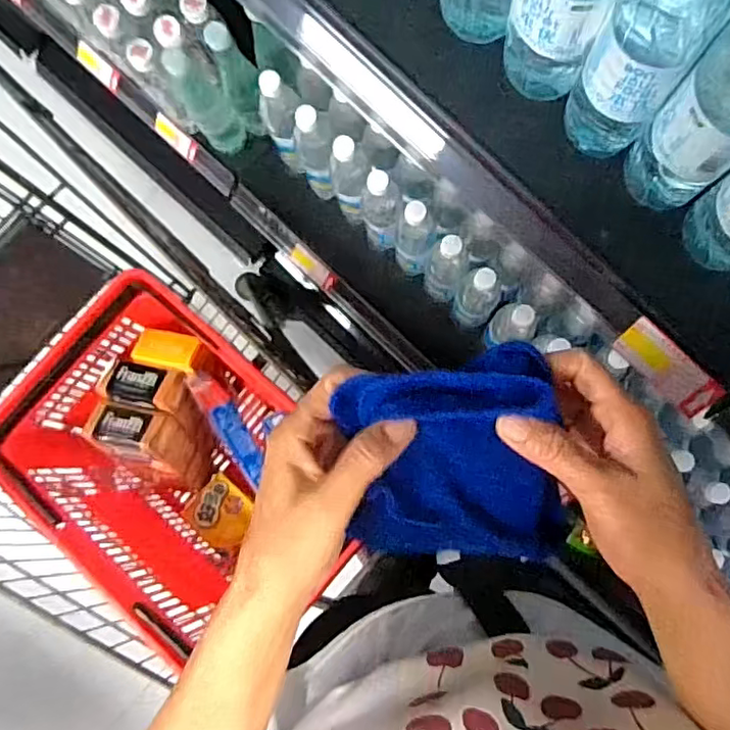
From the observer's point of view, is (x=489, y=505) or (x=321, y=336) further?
(x=321, y=336)

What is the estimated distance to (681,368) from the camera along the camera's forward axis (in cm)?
46.3

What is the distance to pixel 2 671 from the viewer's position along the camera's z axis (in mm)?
1844

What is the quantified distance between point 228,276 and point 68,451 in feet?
2.119

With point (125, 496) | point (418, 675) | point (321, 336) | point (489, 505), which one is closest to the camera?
point (489, 505)

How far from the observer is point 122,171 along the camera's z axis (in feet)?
5.216

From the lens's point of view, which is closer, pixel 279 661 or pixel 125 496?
pixel 279 661

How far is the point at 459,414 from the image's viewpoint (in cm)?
31.4

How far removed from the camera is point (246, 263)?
1401 millimetres

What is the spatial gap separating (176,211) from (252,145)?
59.3 centimetres

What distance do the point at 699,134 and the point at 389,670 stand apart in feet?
1.309

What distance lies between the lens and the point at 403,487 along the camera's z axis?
1.056ft

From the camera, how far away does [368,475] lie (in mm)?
303

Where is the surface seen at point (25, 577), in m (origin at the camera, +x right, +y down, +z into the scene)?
(-0.395, 0.255, 0.759)

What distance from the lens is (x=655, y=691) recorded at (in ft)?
1.084

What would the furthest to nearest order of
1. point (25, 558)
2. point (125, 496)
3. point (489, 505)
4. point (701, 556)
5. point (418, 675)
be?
1. point (125, 496)
2. point (25, 558)
3. point (418, 675)
4. point (489, 505)
5. point (701, 556)

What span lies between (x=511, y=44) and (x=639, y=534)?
38.7 centimetres

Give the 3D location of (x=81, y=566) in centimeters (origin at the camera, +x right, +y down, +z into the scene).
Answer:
(-32.9, 24.2, 75.0)

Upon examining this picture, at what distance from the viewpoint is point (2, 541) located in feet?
2.643

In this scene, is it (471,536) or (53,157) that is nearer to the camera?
(471,536)

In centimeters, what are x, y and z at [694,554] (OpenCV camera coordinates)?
(16.5, 9.5, 27.4)

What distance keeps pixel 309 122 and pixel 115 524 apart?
24.64 inches

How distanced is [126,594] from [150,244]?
50.0 cm
